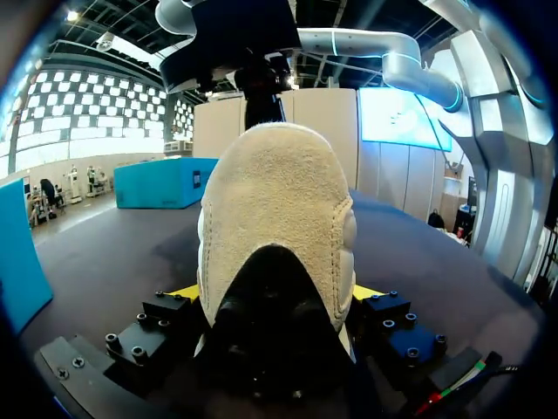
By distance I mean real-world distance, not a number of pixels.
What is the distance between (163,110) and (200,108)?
5.149 meters

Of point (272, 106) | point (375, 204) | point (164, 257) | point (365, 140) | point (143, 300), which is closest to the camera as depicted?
point (143, 300)

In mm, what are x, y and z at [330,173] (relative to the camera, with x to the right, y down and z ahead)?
(24, -19, 82)

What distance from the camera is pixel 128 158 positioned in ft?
14.675

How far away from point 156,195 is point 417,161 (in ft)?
9.308

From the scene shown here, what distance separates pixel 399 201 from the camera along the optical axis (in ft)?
7.164

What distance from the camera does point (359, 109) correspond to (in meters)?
1.816

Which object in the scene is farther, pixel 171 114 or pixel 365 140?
pixel 171 114

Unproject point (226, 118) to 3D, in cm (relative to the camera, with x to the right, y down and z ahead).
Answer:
(-74.8, -138.5, 235.2)

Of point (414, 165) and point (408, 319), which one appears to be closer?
point (408, 319)

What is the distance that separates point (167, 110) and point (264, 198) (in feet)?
26.006

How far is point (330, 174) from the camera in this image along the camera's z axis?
3.23 inches

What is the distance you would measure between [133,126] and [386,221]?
7.279 m

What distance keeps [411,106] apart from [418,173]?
1.087 meters

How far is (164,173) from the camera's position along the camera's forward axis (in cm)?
43.0

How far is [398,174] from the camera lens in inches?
81.96

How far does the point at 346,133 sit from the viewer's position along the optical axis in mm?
1986

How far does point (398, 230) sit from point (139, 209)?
2.239 feet

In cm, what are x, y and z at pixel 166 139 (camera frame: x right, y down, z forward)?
(-424.8, -283.2, 567.5)

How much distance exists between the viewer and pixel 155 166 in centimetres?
42.2

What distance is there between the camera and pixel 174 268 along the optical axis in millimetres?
192

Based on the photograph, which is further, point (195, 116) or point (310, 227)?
point (195, 116)

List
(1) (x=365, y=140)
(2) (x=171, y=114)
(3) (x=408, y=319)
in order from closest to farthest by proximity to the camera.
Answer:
(3) (x=408, y=319) → (1) (x=365, y=140) → (2) (x=171, y=114)
